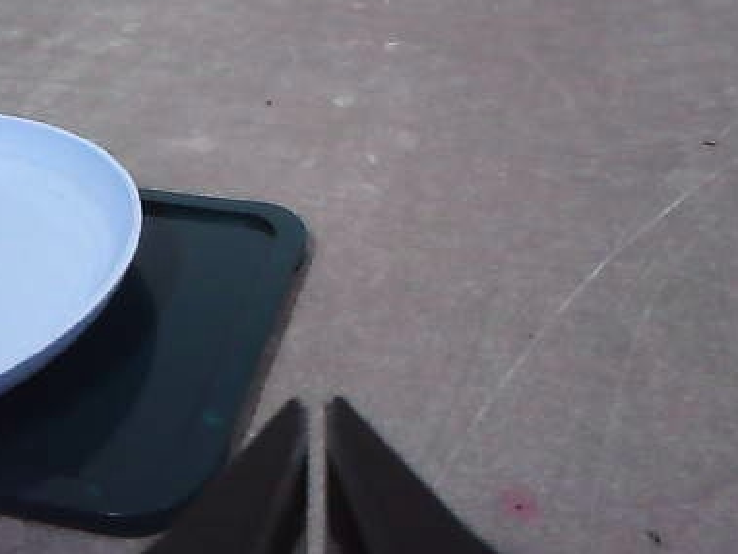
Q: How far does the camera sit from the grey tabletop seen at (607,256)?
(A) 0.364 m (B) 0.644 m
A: A
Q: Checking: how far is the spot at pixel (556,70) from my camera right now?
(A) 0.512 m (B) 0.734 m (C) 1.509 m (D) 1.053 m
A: A
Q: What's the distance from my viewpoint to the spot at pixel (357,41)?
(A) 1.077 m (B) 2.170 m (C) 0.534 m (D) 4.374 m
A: C
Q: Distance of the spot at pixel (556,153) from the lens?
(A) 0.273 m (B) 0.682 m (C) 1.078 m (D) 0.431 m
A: D
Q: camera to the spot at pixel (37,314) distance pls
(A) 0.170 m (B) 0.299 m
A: B
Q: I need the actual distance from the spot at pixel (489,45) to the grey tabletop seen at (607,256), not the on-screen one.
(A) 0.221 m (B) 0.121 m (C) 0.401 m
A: A
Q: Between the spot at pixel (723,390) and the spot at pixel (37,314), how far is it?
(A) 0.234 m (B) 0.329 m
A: A
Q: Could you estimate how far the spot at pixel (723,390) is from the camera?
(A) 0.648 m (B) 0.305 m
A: B
